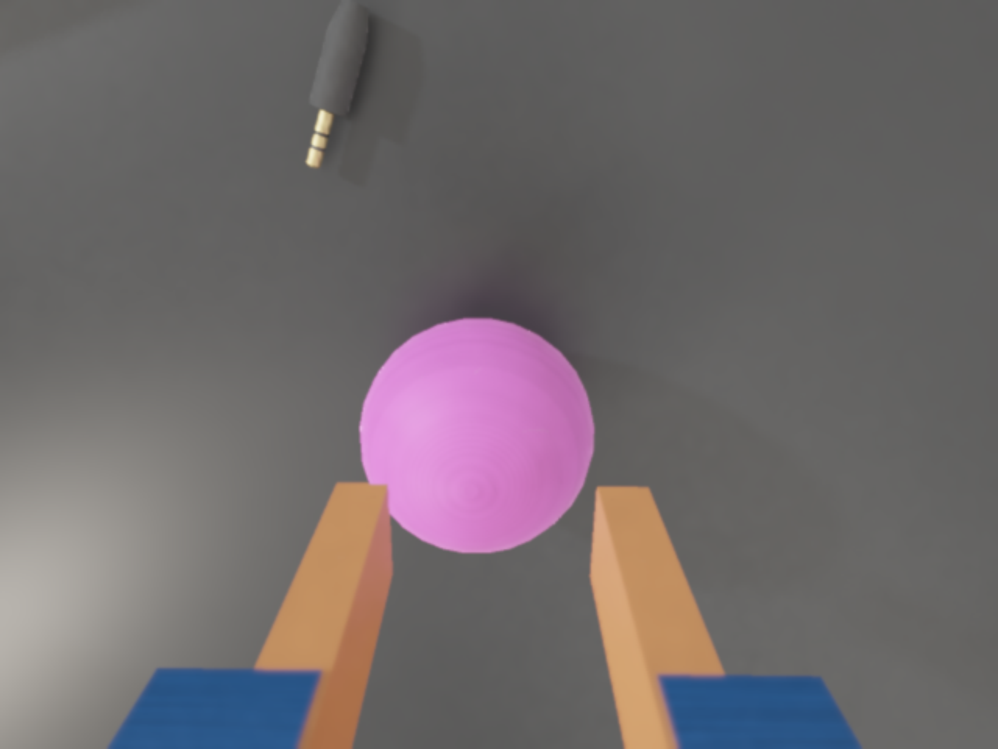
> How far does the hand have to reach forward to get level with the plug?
65mm
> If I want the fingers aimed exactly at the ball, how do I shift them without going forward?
3mm to the left, 10mm up
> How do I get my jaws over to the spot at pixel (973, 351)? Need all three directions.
132mm to the right, 11mm up, 70mm forward
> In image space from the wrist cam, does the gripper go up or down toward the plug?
Up
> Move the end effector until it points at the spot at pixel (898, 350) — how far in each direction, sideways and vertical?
112mm to the right, 11mm up
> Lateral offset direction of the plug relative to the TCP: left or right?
Left
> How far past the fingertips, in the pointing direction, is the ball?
19mm
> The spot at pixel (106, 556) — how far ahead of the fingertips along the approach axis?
75mm
